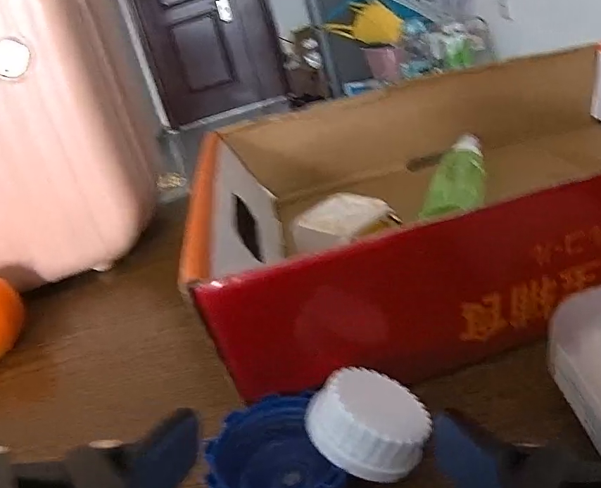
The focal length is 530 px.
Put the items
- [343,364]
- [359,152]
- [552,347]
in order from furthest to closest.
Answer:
1. [359,152]
2. [343,364]
3. [552,347]

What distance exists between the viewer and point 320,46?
285.8 centimetres

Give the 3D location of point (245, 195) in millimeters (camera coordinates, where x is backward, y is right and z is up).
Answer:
(-328, -35, 31)

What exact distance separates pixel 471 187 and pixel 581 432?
0.547 ft

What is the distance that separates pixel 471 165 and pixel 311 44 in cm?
347.8

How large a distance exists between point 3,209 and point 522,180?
1.204ft

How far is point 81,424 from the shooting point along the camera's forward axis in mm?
235

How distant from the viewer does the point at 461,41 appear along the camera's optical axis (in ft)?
5.594

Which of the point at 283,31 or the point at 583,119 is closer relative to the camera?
the point at 583,119

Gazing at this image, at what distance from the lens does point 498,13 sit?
5.417ft

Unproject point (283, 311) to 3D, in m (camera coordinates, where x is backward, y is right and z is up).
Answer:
(-0.174, -0.006, -0.022)

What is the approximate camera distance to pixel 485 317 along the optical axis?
0.188 m

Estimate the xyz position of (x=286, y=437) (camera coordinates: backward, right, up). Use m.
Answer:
(-0.176, -0.005, -0.067)

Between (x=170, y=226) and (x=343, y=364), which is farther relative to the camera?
(x=170, y=226)

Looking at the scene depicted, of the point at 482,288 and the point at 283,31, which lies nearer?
the point at 482,288

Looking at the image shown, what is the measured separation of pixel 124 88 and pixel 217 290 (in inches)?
11.06

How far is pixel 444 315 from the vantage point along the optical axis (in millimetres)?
185

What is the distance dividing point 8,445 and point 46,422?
0.087 ft

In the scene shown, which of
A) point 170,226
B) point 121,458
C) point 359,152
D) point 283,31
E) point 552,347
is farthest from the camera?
point 283,31

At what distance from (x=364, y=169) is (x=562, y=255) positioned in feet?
0.752

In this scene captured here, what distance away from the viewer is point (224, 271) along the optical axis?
7.99 inches

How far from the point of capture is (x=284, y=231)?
354 mm

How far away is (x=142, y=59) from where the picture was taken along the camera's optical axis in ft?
14.064
